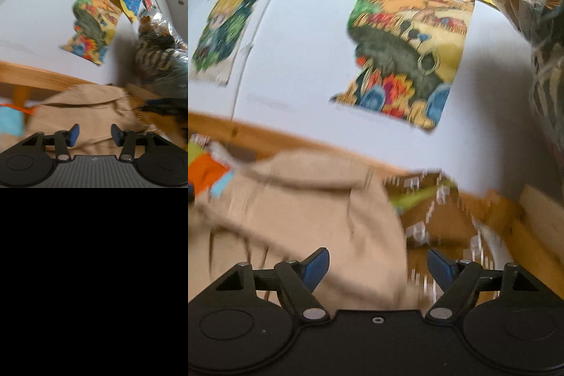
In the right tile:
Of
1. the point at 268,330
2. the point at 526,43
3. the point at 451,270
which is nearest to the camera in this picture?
the point at 268,330

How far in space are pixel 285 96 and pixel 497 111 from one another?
1.614 feet

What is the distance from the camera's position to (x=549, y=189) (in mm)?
399

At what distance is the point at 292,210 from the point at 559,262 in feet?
1.310

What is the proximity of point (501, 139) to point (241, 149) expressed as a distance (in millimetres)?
601

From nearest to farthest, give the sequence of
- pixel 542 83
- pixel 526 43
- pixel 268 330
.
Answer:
pixel 268 330 < pixel 542 83 < pixel 526 43

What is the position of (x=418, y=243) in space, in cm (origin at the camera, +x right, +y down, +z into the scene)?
(5.6, 7.3, 27.6)

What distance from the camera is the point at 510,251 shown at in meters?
0.318

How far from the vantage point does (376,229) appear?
0.256 metres

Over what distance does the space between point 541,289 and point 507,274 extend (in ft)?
0.058

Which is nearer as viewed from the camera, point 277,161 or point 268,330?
point 268,330

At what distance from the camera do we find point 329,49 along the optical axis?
0.411m

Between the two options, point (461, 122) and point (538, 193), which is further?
point (461, 122)

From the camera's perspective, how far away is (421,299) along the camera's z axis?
22.6 cm

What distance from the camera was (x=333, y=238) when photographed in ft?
0.864

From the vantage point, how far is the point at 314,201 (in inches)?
11.62

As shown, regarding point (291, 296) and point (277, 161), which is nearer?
point (291, 296)

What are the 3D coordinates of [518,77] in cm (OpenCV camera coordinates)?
(31.4, -25.3, 35.4)

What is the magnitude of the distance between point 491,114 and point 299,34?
1.600ft

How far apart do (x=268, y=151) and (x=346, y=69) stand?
25.0cm

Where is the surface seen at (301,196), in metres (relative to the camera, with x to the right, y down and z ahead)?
(-0.106, 0.011, 0.294)

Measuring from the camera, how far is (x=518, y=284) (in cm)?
6.9

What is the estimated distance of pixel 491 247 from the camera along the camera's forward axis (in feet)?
0.863
